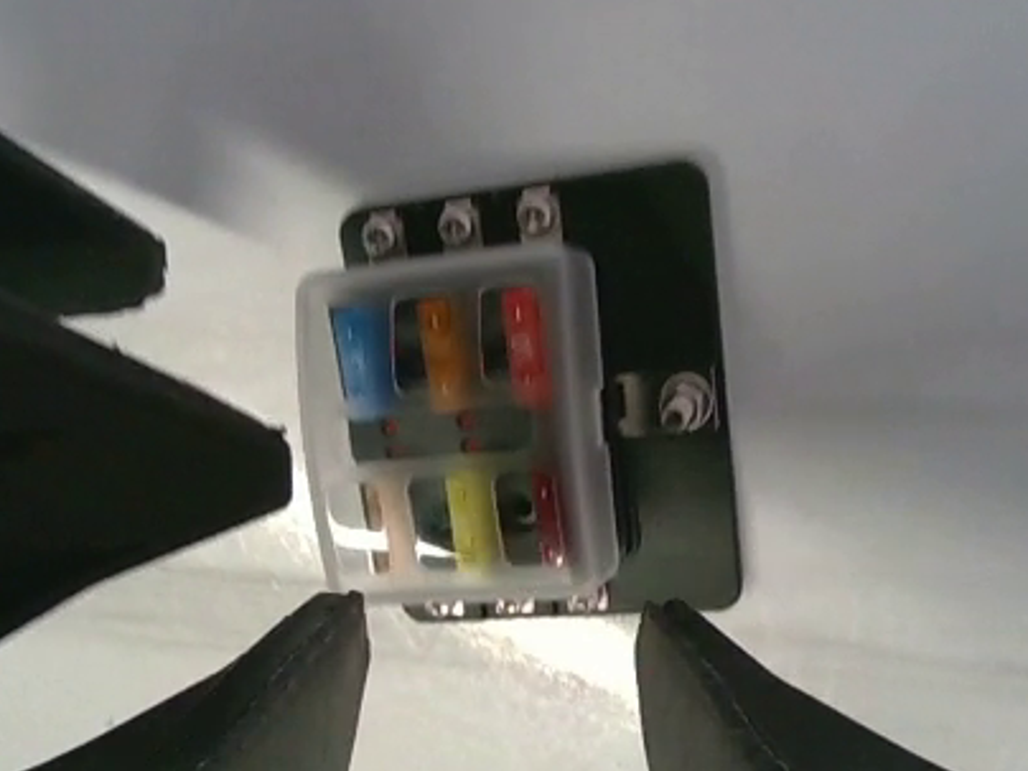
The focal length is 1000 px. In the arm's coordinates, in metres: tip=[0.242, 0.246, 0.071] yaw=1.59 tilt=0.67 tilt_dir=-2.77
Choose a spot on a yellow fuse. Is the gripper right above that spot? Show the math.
Yellow fuse: pixel (469, 489)
Spot straight below the gripper: (527, 564)
Error right in the image ≈ -0.010 m
Error up in the image ≈ 0.013 m
Image right, in the arm's axes = (cos(yaw), sin(yaw)) = (cos(1.59), sin(1.59)) = (-0.019, 1.000)
Image up, in the arm's axes = (-sin(yaw), cos(yaw)) = (-1.000, -0.019)
Move = error right · image right + error up · image up = -0.010 · (-0.019, 1.000) + 0.013 · (-1.000, -0.019) = (-0.013, -0.010) m
New position = tip + move = (0.242, 0.246) + (-0.013, -0.010) = (0.229, 0.236) m
Length of the move = √((-0.013)² + (-0.010)²) = 0.016 m
Lined up (within 0.02 m)? 0.016 < 0.02, so yes
